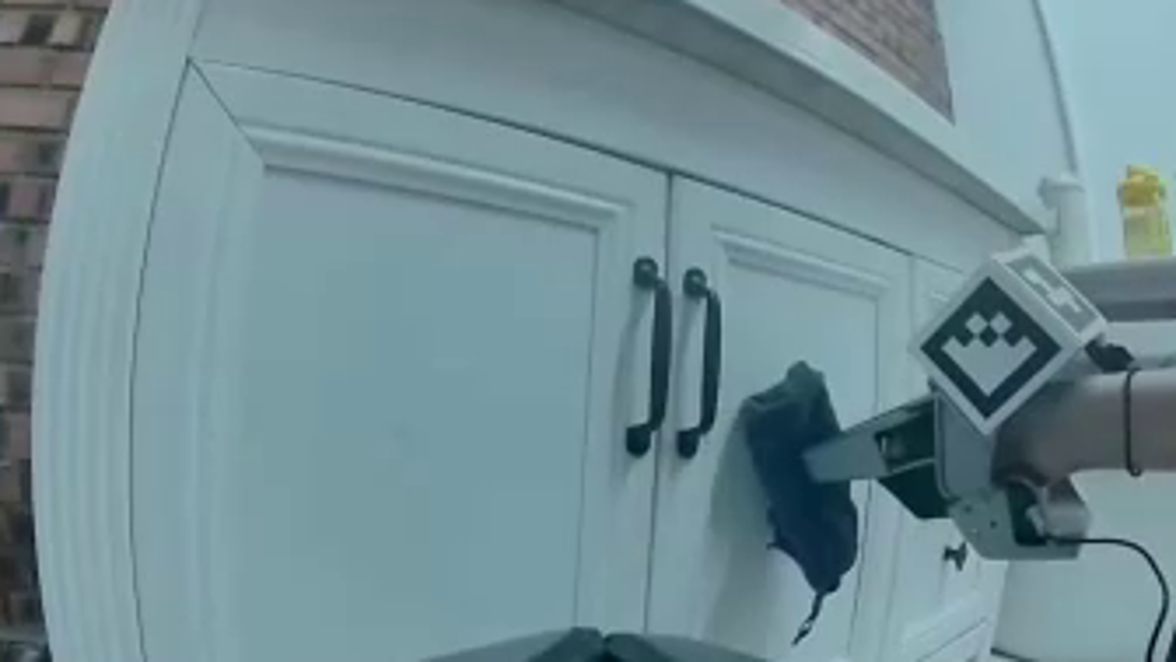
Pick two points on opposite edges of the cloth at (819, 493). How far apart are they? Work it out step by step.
Real size ≈ 5.7 cm
Endpoints: (768, 508), (849, 486)
Size in the image = √((849 - 768)² + (508 - 486)²) = 84 px
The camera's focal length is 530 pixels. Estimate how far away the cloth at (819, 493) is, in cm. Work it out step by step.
Depth = focal length × real size / size in the image = 530 × 5.7 / 84 = 36.0 cm
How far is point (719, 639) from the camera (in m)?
0.371
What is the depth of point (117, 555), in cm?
19.9
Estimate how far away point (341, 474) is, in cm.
25.8
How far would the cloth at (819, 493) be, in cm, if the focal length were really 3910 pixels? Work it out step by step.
Depth = focal length × real size / size in the image = 3910 × 5.7 / 84 = 265.3 cm
